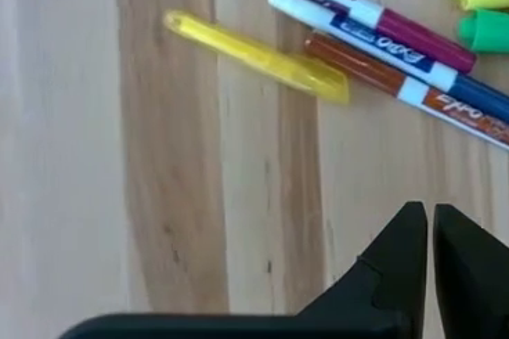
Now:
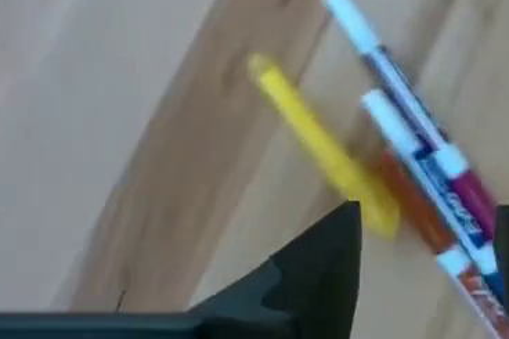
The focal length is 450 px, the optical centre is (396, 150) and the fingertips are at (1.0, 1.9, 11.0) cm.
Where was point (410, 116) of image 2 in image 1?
out of view
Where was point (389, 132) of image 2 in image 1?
[303, 16]
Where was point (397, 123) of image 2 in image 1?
[306, 5]
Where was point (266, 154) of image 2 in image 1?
[220, 86]
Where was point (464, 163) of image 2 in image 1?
[377, 8]
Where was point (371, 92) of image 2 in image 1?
out of view
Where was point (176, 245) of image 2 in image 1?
[191, 189]
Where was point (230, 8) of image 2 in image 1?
out of view
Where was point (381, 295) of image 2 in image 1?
[368, 150]
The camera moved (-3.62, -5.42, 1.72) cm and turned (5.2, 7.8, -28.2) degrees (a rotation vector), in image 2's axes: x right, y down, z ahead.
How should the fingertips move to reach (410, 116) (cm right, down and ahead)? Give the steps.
Match in image 1: out of view, so can't triangulate
Depth by eye ≈ 18.3 cm
Right of the camera = (x - centre x) × depth / focal length = (410 - 396) × 18.3 / 450 = 0.6 cm
Down from the camera = (y - centre y) × depth / focal length = (116 - 150) × 18.3 / 450 = -1.4 cm
Offset = (right, down, depth) - fingertips = (0.6, -1.4, 18.3) - (1.0, 1.9, 11.0) = (-0.4, -3.3, 7.3) cm
If I closed now, would that point be between the fingertips? no
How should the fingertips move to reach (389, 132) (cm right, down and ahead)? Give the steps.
Match in image 1: (303, 16)
Lens distortion: small
Corrected for the turn = (303, 16) rotated by (-5.2, -7.8, 28.2) degrees = (309, 12)
Parallax in y = 12 - 132 = -120 px
Pixels from centre = 12 - 150 = -138 px
Depth = (focal length × move down - pixels from centre × move ahead) / parallax = (450 × (-5.42) - (-138) × 1.72) / (-120) = (-2439 - (-237.36)) / (-120) = -2201.64 / (-120) = 18.3 cm
Right of the camera = (x - centre x) × depth / focal length = (389 - 396) × 18.3 / 450 = -0.3 cm
Down from the camera = (y - centre y) × depth / focal length = (132 - 150) × 18.3 / 450 = -0.7 cm
Offset = (right, down, depth) - fingertips = (-0.3, -0.7, 18.3) - (1.0, 1.9, 11.0) = (-1.3, -2.6, 7.3) cm
If I closed now, would that point be between the fingertips? no
